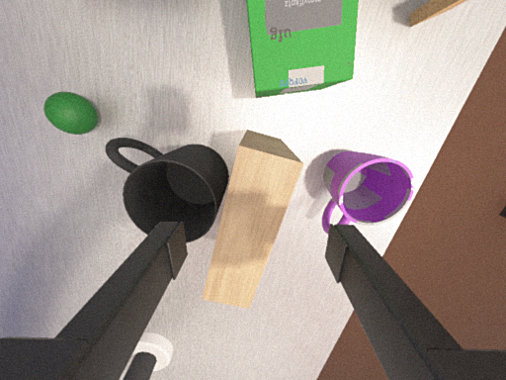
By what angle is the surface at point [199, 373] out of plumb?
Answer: 90°
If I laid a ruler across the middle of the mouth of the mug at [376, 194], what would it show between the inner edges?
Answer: 6.4 centimeters
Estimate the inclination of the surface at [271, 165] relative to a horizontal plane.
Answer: 0°
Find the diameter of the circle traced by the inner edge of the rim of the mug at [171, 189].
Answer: 7.9 centimeters
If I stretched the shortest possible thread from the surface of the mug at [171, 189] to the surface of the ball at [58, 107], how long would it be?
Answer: 4.4 centimeters
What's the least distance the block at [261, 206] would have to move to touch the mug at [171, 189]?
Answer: 0.6 centimeters
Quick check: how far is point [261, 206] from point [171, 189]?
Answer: 16.5 centimeters
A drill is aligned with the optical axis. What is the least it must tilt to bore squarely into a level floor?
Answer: 22°
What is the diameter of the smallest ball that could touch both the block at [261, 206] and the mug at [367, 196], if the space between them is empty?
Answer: 5.9 centimeters
